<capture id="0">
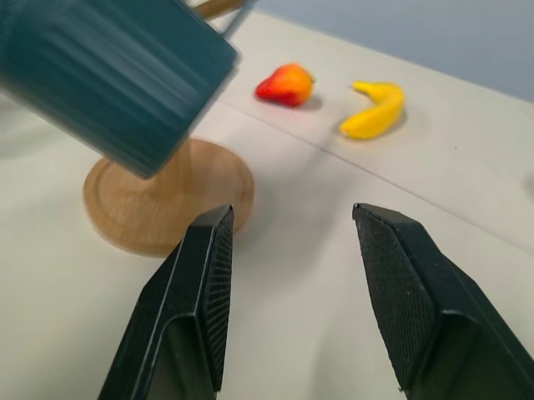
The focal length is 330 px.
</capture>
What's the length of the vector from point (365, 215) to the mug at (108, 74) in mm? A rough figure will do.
109
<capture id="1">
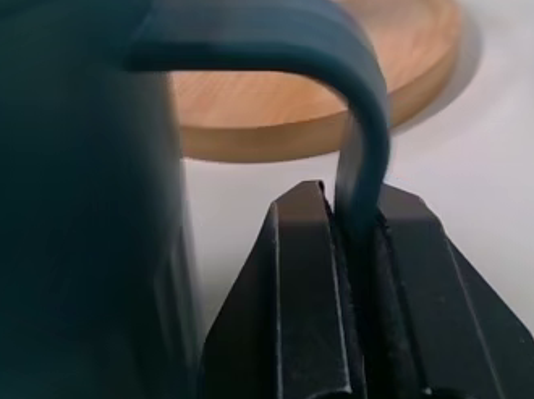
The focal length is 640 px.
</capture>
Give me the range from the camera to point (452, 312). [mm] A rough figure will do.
65
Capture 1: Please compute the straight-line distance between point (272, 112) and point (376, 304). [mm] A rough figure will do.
136
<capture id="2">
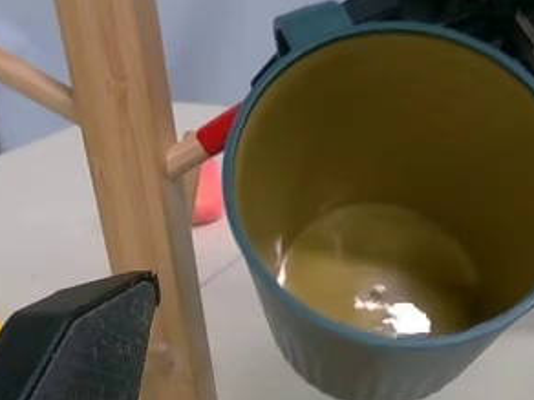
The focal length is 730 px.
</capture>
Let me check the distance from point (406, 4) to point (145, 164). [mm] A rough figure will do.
91
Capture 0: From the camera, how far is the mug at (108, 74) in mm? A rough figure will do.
127
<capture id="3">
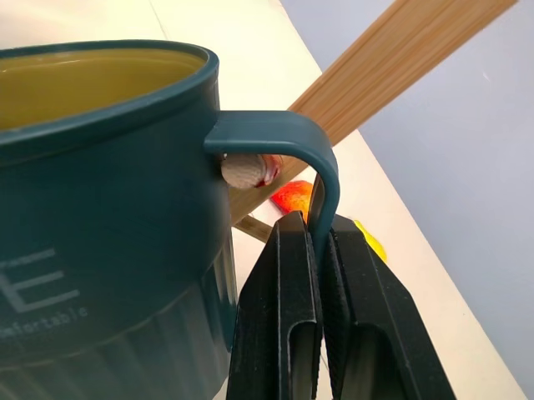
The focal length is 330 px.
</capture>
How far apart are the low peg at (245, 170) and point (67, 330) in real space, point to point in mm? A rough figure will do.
52
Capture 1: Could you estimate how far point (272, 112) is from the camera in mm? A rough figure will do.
200
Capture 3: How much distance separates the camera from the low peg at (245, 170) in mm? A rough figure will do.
80
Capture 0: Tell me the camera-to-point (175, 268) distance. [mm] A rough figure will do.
66
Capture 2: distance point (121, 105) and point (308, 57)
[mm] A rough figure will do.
56
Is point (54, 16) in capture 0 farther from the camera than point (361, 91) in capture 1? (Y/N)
Y.
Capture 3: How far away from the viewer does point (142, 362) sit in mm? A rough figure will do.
83
